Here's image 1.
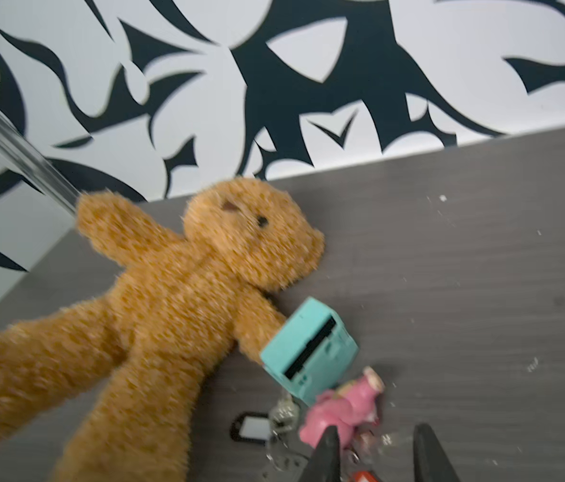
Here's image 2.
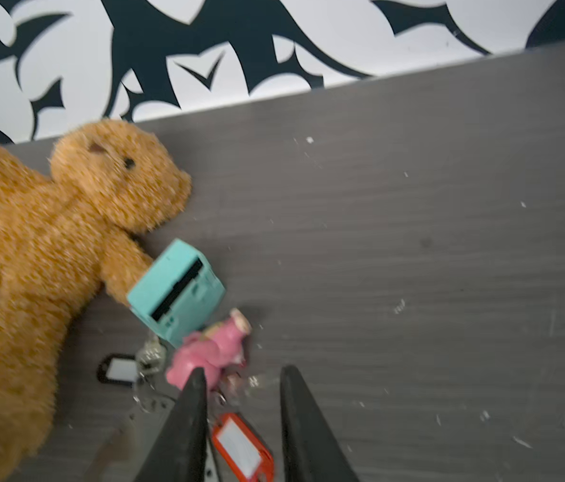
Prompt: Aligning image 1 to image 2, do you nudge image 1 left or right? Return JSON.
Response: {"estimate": "left"}

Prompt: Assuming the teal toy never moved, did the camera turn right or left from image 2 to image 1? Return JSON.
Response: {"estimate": "left"}

